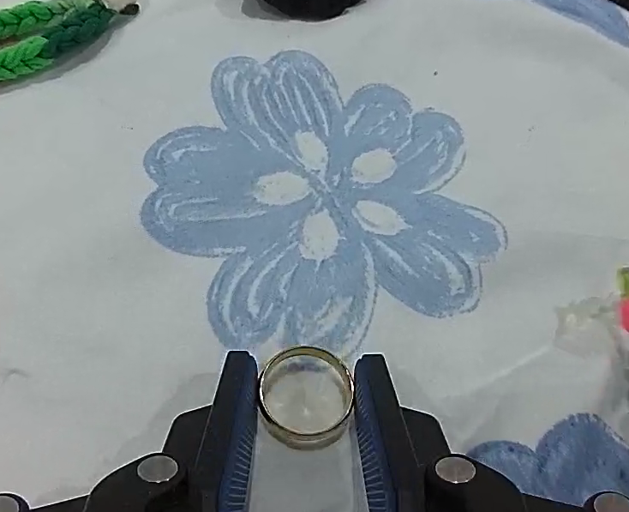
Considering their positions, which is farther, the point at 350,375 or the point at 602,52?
the point at 602,52

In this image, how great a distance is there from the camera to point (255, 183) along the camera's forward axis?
16.0 centimetres

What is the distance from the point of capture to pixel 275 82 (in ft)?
0.589

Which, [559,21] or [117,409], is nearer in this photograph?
[117,409]

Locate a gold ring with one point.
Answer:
(308, 397)

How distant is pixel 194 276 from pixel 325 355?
0.042 meters

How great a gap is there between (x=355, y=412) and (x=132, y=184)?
0.092 metres

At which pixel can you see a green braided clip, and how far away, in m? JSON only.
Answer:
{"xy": [19, 28], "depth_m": 0.168}

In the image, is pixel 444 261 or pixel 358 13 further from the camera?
pixel 358 13

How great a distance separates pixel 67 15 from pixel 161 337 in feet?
0.431

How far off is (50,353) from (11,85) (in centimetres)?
10.5

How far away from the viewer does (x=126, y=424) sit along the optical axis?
4.73 inches

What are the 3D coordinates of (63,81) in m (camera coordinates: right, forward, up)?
(-0.090, 0.167, 0.062)

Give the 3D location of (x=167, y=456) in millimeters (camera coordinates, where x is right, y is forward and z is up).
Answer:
(-25, 83, -34)

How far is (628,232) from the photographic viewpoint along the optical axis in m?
0.173

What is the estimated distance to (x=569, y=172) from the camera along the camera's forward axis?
0.602ft

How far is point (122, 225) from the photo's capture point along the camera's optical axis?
14.6cm

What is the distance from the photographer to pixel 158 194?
0.152 meters

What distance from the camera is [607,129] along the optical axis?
199 millimetres
